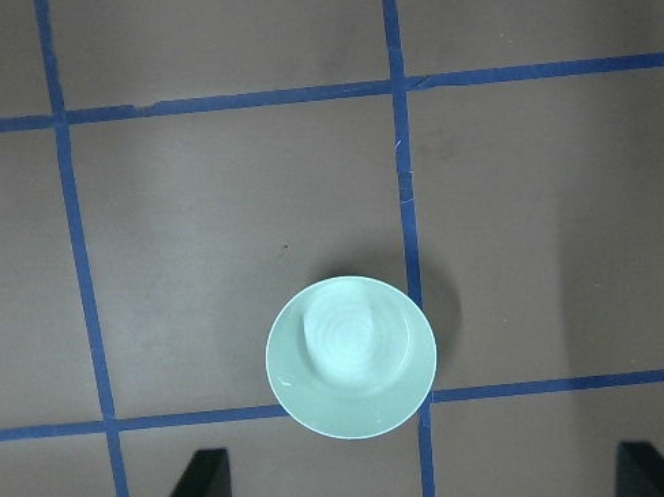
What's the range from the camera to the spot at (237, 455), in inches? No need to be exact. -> roughly 20 in
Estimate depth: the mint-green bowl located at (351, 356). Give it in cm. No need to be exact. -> roughly 48 cm
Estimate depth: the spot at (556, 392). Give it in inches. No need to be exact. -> roughly 19 in
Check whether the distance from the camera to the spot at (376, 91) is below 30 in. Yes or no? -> yes
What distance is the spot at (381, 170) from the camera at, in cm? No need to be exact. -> roughly 46 cm
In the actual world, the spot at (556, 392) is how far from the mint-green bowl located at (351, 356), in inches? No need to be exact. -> roughly 6 in
